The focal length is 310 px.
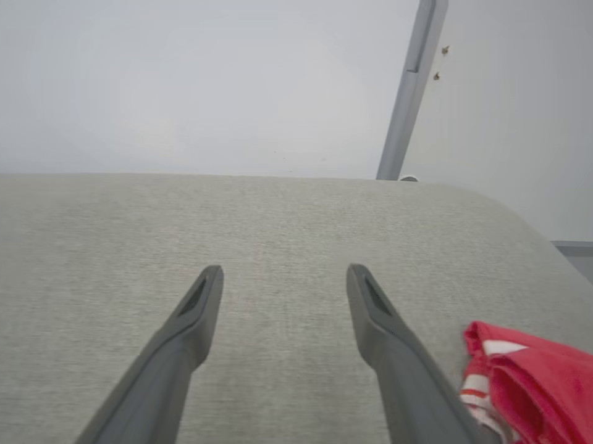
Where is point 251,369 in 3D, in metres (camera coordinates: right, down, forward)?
(-0.025, 0.081, 0.166)

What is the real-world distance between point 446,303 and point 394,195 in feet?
0.504

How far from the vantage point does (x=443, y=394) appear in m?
0.062

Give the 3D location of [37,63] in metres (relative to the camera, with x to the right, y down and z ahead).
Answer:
(-0.364, -0.224, 0.394)

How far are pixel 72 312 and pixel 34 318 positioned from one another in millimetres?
22

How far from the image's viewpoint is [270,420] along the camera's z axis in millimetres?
148

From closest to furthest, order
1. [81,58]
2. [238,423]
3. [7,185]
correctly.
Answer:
1. [238,423]
2. [7,185]
3. [81,58]

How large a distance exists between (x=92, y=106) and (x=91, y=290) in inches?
14.74

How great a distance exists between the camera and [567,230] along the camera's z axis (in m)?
0.754

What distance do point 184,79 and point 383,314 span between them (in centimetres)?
46.0

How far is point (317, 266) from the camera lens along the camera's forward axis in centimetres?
23.4

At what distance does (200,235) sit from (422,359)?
8.23 inches

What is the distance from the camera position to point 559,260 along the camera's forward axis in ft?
0.940

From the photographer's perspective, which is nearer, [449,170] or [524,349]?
[524,349]

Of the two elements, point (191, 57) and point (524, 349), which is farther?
point (191, 57)

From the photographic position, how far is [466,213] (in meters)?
0.337

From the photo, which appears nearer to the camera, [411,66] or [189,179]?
[189,179]

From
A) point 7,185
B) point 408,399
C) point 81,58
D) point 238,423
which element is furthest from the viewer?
point 81,58

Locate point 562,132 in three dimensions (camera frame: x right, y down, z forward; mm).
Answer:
(504, -169, 594)

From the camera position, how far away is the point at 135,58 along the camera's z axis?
0.408 m

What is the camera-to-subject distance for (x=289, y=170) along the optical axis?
53.8 cm

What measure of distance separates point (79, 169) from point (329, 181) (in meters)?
0.432

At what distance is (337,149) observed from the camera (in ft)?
1.729
